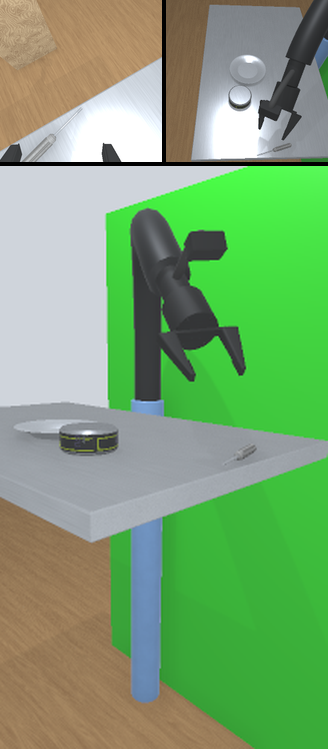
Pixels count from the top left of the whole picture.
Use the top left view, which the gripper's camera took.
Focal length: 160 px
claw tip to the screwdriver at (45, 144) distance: 11 centimetres.
